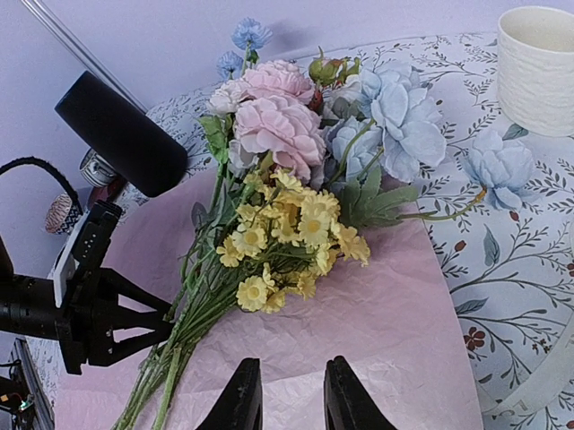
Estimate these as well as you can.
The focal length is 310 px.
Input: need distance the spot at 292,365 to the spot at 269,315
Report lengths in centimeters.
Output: about 4.9 centimeters
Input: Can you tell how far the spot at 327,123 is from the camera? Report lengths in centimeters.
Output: about 24.7 centimeters
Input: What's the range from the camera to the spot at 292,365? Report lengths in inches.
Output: about 7.9 inches
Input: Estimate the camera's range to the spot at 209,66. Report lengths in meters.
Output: about 0.570 meters
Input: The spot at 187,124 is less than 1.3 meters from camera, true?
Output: yes
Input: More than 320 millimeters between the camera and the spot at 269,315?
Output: no
